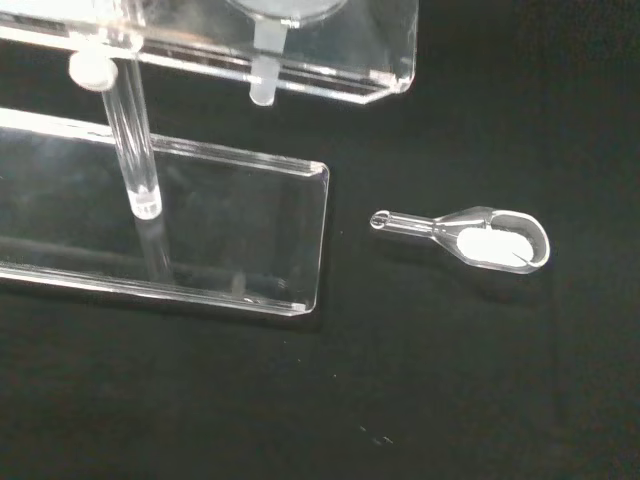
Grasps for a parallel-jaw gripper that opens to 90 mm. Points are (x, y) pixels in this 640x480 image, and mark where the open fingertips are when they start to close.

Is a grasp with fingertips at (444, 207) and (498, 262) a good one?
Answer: No

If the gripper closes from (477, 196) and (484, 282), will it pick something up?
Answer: Yes

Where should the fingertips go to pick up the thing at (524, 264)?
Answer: [[470, 201], [471, 269]]

